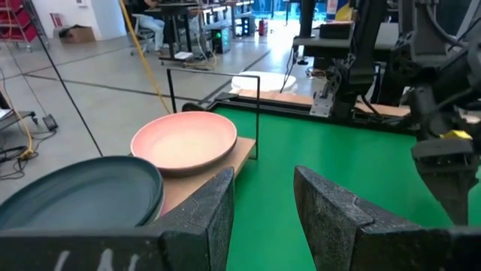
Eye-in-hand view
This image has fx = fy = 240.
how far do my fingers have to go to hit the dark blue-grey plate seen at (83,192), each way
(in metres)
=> The fingertips need to go 0.243 meters left, 0.139 meters down and 0.206 meters forward.
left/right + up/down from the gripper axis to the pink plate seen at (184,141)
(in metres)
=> The in-plane displacement from the gripper axis to the pink plate seen at (184,141) amounts to 0.132 meters left and 0.125 meters down.
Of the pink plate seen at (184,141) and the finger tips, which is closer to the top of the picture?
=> The pink plate seen at (184,141) is closer to the top edge than the finger tips.
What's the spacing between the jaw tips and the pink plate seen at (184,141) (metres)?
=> It's 0.418 meters.
